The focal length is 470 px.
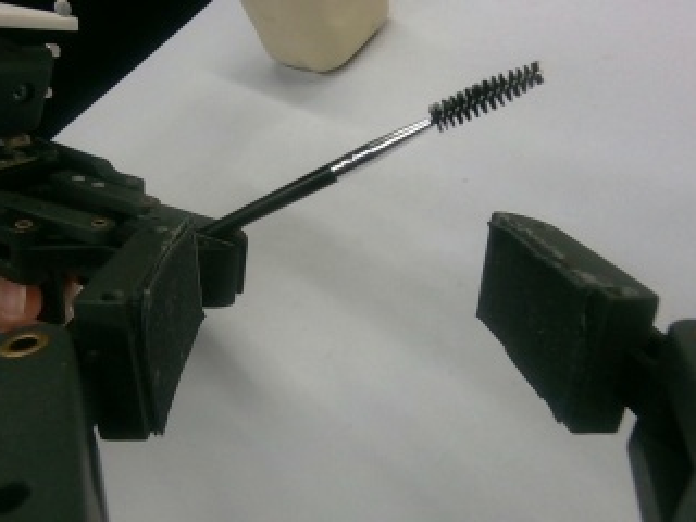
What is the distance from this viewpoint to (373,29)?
0.34 meters

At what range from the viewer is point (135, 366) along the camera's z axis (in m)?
0.07

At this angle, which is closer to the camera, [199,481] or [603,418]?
[603,418]

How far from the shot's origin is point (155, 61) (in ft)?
1.48

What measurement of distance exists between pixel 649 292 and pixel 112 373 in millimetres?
83

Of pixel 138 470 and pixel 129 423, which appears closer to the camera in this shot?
pixel 129 423

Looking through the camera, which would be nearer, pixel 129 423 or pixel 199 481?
pixel 129 423

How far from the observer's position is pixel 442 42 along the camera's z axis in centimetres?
32.7

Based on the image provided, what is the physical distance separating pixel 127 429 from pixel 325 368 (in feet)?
0.49

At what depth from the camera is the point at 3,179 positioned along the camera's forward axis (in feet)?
0.53

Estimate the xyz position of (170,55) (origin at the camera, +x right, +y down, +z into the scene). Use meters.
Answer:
(-0.174, -0.202, 0.449)

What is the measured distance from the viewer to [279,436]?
20.6 cm

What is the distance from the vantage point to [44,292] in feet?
0.52

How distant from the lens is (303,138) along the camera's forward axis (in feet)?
1.03

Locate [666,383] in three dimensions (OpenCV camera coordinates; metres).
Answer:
(0.045, 0.017, 0.070)

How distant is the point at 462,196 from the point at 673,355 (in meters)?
0.18

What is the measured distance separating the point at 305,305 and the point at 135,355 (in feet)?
0.56

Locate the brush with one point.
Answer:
(370, 153)
